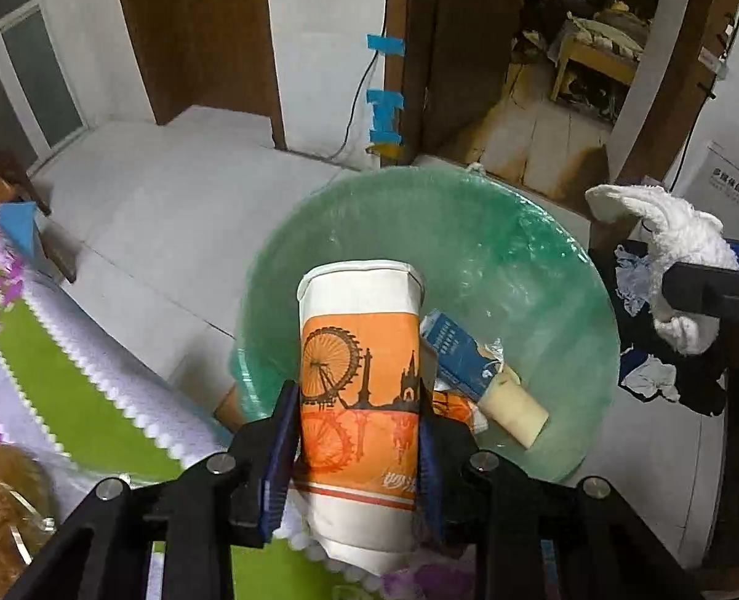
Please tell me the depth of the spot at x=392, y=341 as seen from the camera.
Maybe 10.6 cm.
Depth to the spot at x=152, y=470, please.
Close to 14.5 cm.
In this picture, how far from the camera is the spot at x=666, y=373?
Roughly 88.1 cm from the viewpoint.
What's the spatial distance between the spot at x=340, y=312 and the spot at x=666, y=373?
Somewhere around 121.8 cm.
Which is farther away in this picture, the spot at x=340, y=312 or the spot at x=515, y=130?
The spot at x=515, y=130 is deeper.
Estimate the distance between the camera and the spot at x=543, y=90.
Looks like 204.7 cm.
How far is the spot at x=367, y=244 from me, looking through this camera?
I'd say 30.5 cm.
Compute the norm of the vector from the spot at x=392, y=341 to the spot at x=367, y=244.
About 20.7 cm apart.
